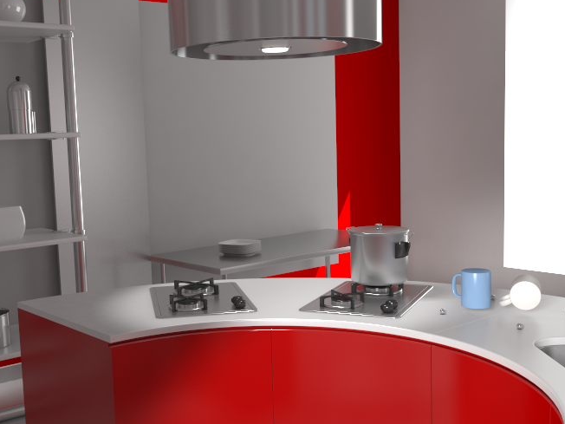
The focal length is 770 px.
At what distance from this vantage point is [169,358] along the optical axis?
2.12 meters

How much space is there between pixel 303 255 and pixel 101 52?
1.64 m

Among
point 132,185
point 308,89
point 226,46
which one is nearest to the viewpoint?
point 226,46

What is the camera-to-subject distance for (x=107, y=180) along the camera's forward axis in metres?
4.38

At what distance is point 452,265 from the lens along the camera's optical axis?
21.0 ft

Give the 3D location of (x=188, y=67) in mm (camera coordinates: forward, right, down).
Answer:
(4802, -589, -907)

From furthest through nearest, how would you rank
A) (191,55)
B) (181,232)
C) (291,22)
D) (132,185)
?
1. (181,232)
2. (132,185)
3. (191,55)
4. (291,22)

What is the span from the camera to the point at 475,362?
1.86 m

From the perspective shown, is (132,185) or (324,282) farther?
(132,185)

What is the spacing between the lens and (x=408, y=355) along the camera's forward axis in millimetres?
2026

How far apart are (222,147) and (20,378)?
1907mm

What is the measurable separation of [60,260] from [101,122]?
817 mm

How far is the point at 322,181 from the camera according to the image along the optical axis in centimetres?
566

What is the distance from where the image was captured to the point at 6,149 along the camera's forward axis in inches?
159

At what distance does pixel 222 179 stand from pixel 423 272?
93.5 inches

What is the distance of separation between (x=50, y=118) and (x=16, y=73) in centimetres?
29

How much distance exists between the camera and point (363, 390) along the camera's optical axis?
211cm

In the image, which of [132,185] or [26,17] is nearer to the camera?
[26,17]

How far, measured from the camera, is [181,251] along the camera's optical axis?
4.76 metres

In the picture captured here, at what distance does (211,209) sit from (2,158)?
1.44m

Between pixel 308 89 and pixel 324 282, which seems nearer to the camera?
pixel 324 282

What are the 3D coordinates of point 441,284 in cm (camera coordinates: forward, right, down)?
(258, 53, 24)

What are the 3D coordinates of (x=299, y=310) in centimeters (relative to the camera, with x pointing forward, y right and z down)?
(225, 5, 29)
